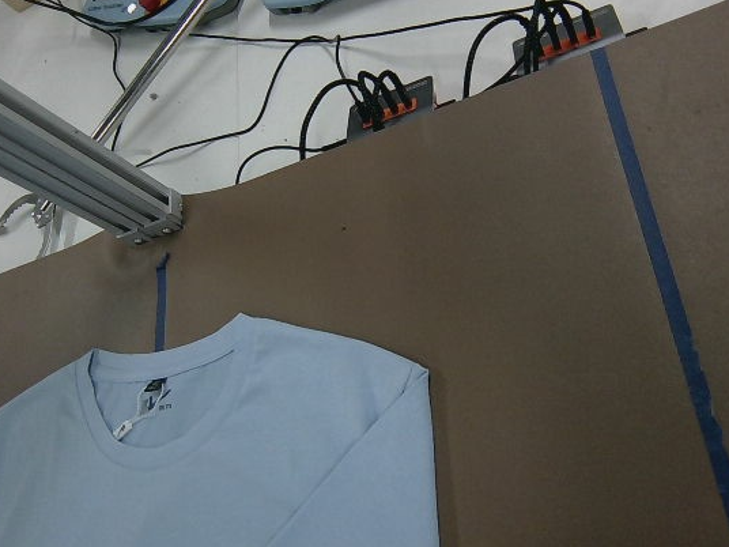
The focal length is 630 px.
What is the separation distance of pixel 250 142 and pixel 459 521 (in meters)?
0.499

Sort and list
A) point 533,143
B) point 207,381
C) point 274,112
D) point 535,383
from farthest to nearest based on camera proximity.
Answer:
point 274,112 → point 207,381 → point 533,143 → point 535,383

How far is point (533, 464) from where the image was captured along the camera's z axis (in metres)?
0.376

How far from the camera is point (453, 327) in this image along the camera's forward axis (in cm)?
43.0

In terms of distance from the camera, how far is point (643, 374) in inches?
14.43

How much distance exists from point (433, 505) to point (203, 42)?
683 mm

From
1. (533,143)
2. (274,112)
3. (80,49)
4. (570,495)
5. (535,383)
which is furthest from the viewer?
(80,49)

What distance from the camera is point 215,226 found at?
56.0 cm

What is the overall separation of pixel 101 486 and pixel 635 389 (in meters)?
0.417

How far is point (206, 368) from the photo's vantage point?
511 millimetres

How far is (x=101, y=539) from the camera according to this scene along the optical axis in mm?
497

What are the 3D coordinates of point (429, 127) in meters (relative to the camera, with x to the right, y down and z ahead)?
(0.051, -0.115, 0.495)

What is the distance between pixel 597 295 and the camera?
1.293 ft

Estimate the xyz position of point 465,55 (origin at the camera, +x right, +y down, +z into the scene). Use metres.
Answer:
(0.102, -0.220, 0.633)

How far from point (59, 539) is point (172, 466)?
0.123m

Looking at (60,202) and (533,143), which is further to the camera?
(60,202)

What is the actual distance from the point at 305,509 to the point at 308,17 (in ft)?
1.890

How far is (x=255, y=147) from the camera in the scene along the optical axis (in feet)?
2.377

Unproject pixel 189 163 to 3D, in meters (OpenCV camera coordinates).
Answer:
(-0.212, -0.133, 0.767)

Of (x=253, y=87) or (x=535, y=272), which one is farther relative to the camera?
(x=253, y=87)

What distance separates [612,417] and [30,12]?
113.9cm

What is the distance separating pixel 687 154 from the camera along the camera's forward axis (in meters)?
0.399

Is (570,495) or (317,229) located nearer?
(570,495)
